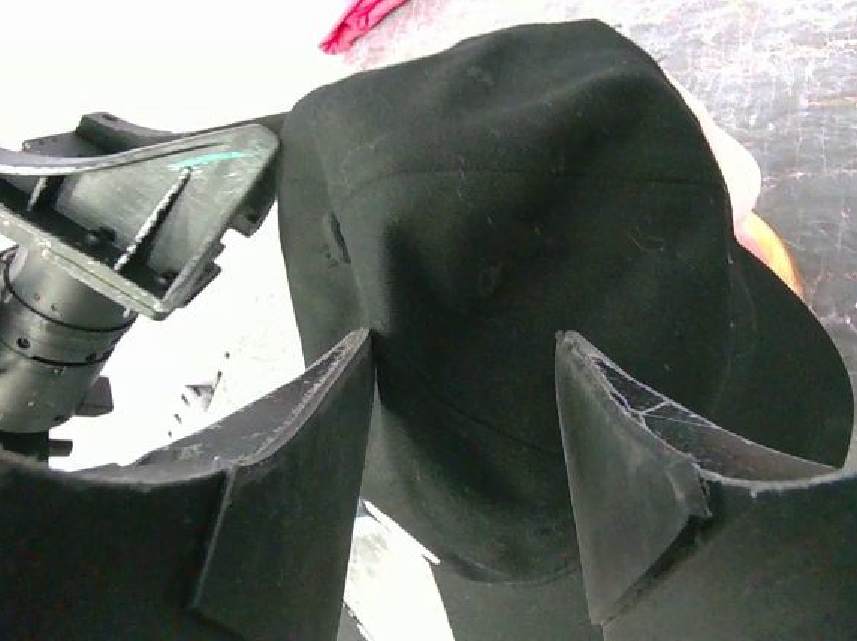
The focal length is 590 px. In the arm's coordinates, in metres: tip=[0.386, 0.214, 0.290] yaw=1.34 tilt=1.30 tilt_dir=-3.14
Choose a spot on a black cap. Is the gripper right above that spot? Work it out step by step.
Black cap: pixel (503, 192)
Going straight down, the gripper lands at: (467, 351)
Offset right in the image: about 0.014 m
Offset up in the image: about 0.039 m
Image right, in the arm's axes = (cos(yaw), sin(yaw)) = (cos(1.34), sin(1.34)) = (0.229, 0.973)
Image up, in the arm's axes = (-sin(yaw), cos(yaw)) = (-0.973, 0.229)
Move = offset right * image right + offset up * image up = 0.014 * (0.229, 0.973) + 0.039 * (-0.973, 0.229) = (-0.035, 0.023) m
New position = tip + move = (0.386, 0.214) + (-0.035, 0.023) = (0.351, 0.237) m
Distance to move = sqrt((-0.035)^2 + 0.023^2) = 0.042 m
Lined up (within 0.02 m)? 0.042 >= 0.02, so no
